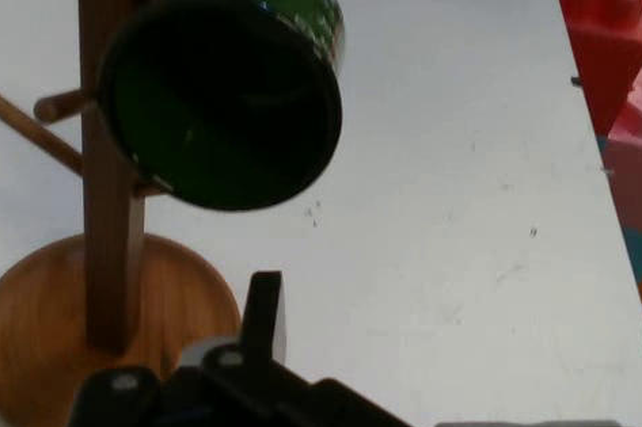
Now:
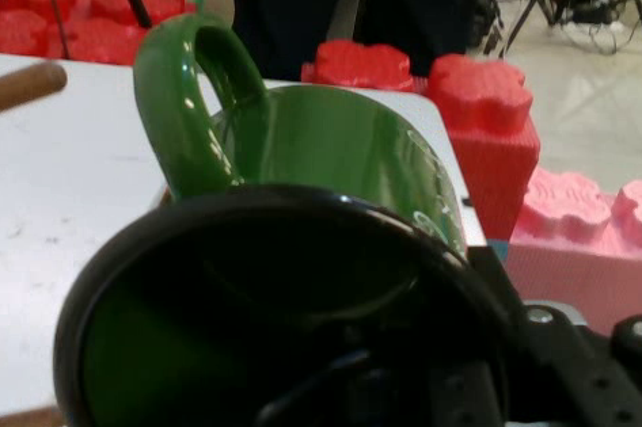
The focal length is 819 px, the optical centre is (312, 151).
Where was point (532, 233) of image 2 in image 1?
[632, 131]
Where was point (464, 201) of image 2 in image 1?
[575, 80]
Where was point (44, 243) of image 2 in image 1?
hidden
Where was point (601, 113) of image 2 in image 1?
out of view
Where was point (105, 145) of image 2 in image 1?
out of view
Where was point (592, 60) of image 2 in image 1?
out of view
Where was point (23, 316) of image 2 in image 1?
hidden
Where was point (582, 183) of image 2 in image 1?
out of view
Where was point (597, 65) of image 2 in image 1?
out of view
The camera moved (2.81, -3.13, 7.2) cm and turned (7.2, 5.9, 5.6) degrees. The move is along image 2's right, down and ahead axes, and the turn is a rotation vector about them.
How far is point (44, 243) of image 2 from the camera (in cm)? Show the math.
Same point in image 1: hidden, so can't triangulate
Estimated depth: about 61.0 cm
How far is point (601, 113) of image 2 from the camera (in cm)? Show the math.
Same point in image 1: out of view, so can't triangulate
Estimated depth: about 221.7 cm
